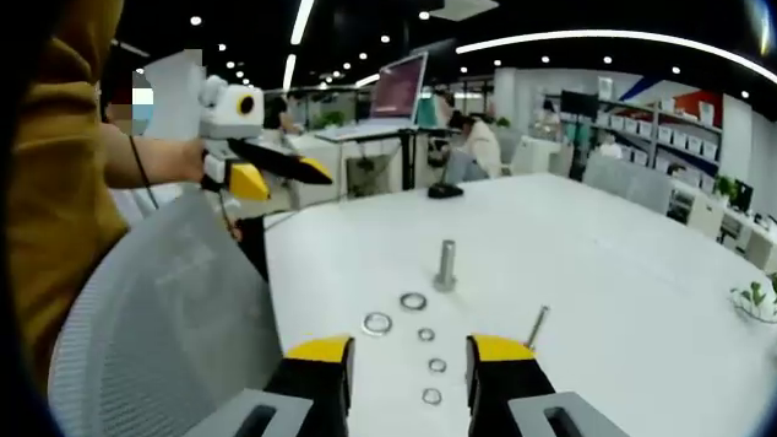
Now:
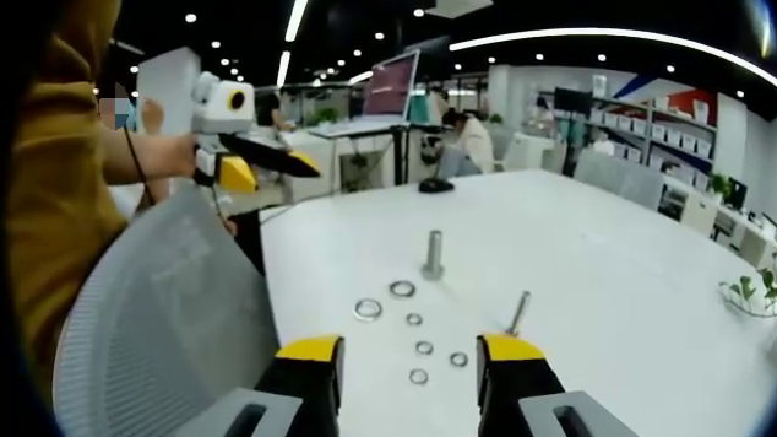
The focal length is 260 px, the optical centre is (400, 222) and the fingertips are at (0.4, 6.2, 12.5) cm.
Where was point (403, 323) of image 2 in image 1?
[415, 338]
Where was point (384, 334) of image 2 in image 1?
[394, 349]
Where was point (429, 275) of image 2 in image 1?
[441, 287]
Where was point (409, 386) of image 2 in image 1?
[422, 406]
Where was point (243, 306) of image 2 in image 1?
[247, 312]
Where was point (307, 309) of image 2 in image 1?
[313, 319]
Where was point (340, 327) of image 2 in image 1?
[349, 330]
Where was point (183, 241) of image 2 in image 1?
[187, 245]
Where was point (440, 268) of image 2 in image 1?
[452, 279]
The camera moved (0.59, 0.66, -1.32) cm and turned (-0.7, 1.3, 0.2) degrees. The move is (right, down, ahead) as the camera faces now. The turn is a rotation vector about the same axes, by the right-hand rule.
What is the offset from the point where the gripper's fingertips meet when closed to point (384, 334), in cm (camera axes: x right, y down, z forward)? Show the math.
In image 1: (394, 349)
Lens distortion: too large to triangulate
Depth by eye ≈ 25.9 cm
Right of the camera ≈ -1.7 cm
Down from the camera ≈ 11.9 cm
From the fingertips = (right, down, depth) - fingertips = (-1.7, 11.9, 25.9) - (0.4, 6.2, 12.5) = (-2.1, 5.7, 13.4) cm
If I closed now, would that point be between the fingertips? no
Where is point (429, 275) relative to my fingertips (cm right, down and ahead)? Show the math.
In image 1: (441, 287)
Lens distortion: small
With the camera's turn undone = (441, 287) rotated by (0.7, -1.3, -0.2) degrees = (435, 283)
Shift in y = 283 - 275 = 8 px, too small to triangulate
Depth by eye ≈ 34.9 cm
Right of the camera = (x - centre x) × depth / focal length = (429 - 400) × 34.9 / 260 = 3.9 cm
Down from the camera = (y - centre y) × depth / focal length = (275 - 222) × 34.9 / 260 = 7.1 cm
From the fingertips = (right, down, depth) - fingertips = (3.9, 7.1, 34.9) - (0.4, 6.2, 12.5) = (3.5, 0.9, 22.4) cm
If I closed now, would that point be between the fingertips? no
